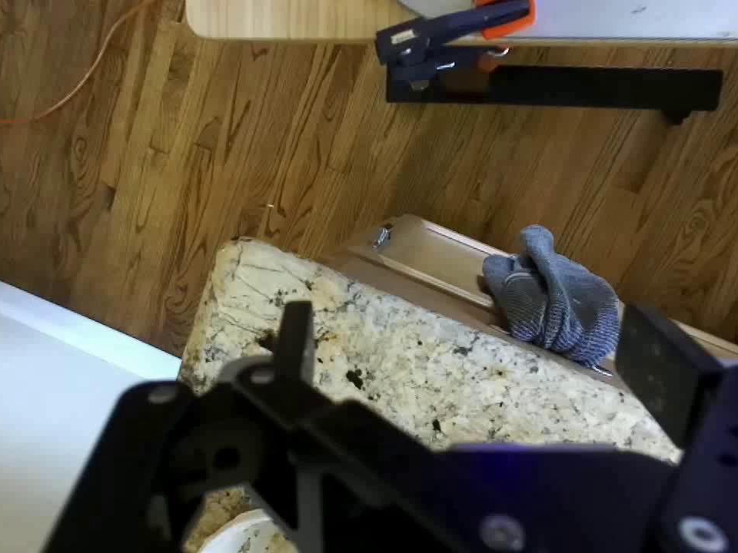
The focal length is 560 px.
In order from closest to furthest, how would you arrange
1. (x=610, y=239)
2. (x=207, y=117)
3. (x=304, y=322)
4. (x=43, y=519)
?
(x=304, y=322) < (x=43, y=519) < (x=610, y=239) < (x=207, y=117)

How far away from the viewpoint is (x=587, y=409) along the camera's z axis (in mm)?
441

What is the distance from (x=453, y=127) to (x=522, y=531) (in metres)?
1.320

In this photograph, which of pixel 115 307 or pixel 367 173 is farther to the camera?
pixel 115 307

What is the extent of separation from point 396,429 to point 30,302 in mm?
1802

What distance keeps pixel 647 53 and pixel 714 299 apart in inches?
22.49

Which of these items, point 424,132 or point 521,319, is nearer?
point 521,319

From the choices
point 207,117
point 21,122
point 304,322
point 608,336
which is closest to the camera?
point 304,322

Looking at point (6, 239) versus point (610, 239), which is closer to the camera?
point (610, 239)

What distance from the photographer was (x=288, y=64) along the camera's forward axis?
1.365 m

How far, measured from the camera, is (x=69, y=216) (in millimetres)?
1559

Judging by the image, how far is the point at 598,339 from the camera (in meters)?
0.542

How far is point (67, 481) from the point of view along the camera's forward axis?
110.0 cm

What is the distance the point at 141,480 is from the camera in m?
0.085

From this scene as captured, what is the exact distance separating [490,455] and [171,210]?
1.518m

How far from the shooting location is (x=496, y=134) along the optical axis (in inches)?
51.42

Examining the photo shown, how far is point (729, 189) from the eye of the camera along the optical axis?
124.6cm

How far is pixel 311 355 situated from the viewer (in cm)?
14.6

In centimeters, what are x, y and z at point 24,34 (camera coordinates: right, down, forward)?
(-91.1, -64.1, 148.5)

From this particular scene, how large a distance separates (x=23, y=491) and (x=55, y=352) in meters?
0.503

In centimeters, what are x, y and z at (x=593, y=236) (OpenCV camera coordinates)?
(52.1, -9.2, 131.3)

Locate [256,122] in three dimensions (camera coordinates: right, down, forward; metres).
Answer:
(-0.282, -0.386, 1.406)

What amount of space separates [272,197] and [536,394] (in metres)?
1.100
